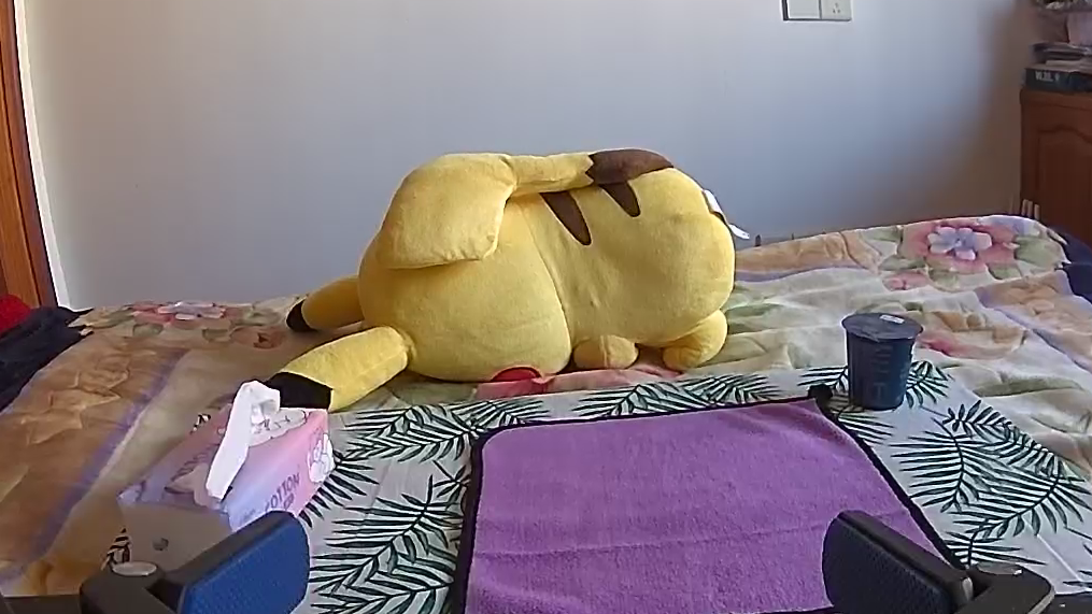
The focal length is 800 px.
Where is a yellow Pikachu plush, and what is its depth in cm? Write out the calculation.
Pixel: (495, 265)
Edges: (487, 154), (512, 368)
Apparent size = √((512 − 487)² + (368 − 154)²) = 215 px
Actual size ≈ 21.5 cm
Distance from the camera = focal length × actual size / apparent size = 800 × 21.5 / 215 = 80.0 cm
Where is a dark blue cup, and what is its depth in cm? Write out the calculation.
Pixel: (877, 338)
Edges: (881, 313), (881, 410)
Apparent size = 410 − 313 = 97 px
Actual size ≈ 8.0 cm
Distance from the camera = focal length × actual size / apparent size = 800 × 8.0 / 97 = 66.0 cm
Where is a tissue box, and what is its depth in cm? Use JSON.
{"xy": [172, 517], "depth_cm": 43.1}
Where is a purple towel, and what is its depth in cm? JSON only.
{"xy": [638, 537], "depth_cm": 47.3}
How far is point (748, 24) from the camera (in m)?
1.70
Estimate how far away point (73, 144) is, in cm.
164.2
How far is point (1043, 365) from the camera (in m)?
0.72
